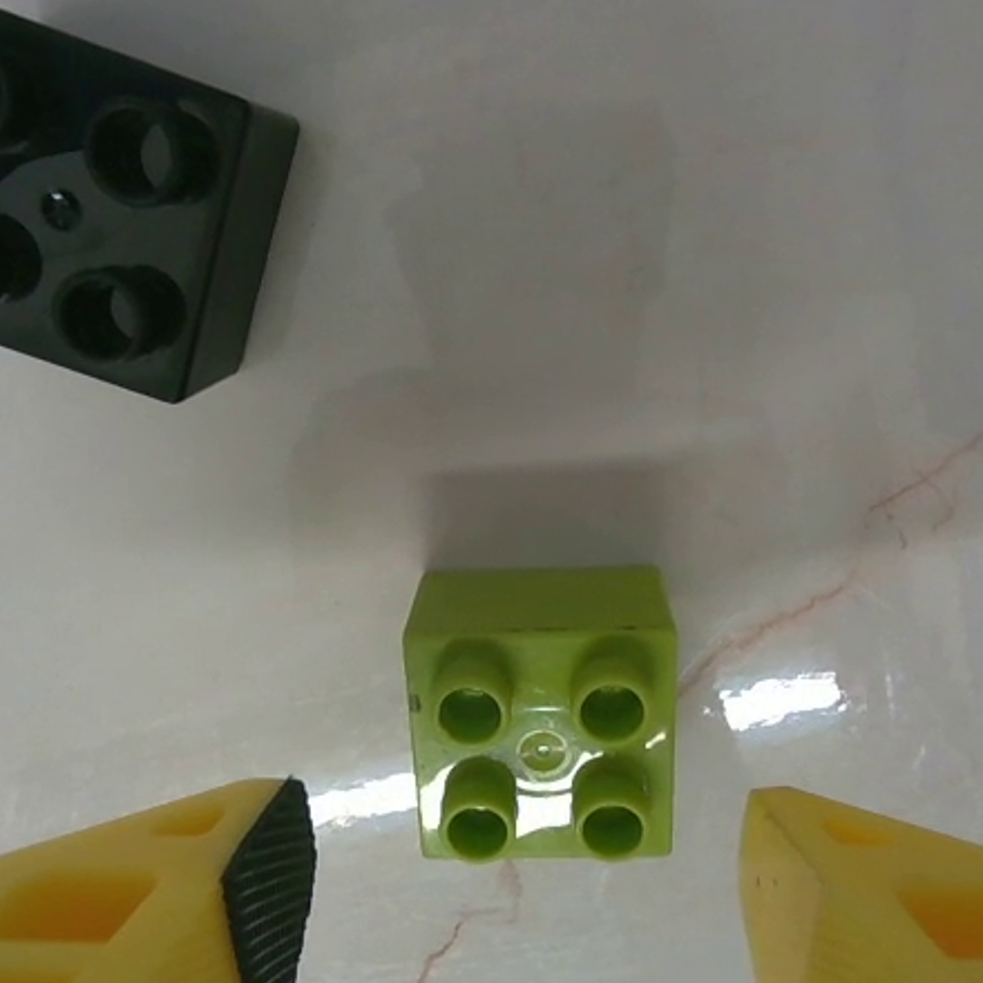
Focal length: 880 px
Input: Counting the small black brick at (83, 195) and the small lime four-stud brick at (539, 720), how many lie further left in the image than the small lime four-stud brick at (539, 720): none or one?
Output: one
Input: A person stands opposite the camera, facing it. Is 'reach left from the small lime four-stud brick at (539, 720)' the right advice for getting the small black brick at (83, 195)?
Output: no
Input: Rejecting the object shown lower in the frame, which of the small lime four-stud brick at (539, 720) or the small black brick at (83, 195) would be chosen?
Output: the small black brick
